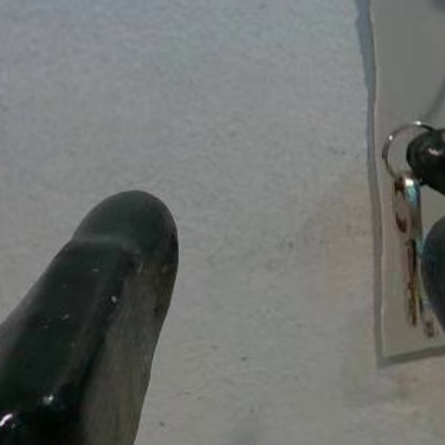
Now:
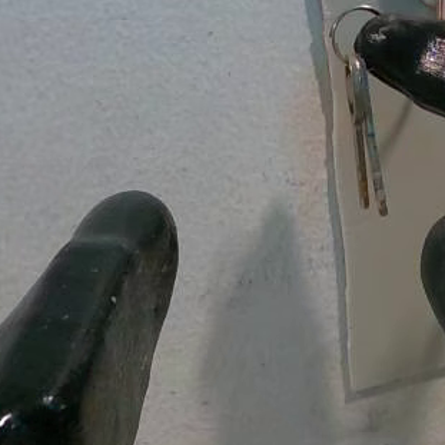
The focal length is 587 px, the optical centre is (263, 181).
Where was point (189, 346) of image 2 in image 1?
[231, 304]
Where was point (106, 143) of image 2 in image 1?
[162, 107]
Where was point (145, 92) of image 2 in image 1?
[199, 59]
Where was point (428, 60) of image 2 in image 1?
moved
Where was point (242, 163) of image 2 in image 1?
[287, 131]
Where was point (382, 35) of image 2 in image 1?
moved
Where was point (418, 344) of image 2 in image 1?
out of view
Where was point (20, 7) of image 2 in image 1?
out of view
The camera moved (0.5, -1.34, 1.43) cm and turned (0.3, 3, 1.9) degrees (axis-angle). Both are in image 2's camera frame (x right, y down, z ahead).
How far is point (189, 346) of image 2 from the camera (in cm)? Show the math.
Same point in image 1: (231, 304)
Lens distortion: small
Corrected for the turn = (231, 304) rotated by (-0.3, -3, -1.9) degrees = (204, 309)
Shift in y = 309 - 346 = -37 px
Pixels from centre = 309 - 181 = 128 px
Depth = (focal length * move down - pixels from centre * move ahead) / shift = (587 * (-1.34) - 128 * 1.43) / (-37) = (-786.58 - 183.04) / (-37) = -969.62 / (-37) = 26.2 cm
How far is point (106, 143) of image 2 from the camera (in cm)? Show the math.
Same point in image 1: (162, 107)
Lens distortion: small
Corrected for the turn = (162, 107) rotated by (-0.3, -3, -1.9) degrees = (128, 113)
Shift in y = 113 - 143 = -30 px
Pixels from centre = 113 - 181 = -68 px
Depth = (focal length * move down - pixels from centre * move ahead) / shift = (587 * (-1.34) - (-68) * 1.43) / (-30) = (-786.58 - (-97.24)) / (-30) = -689.34 / (-30) = 23.0 cm
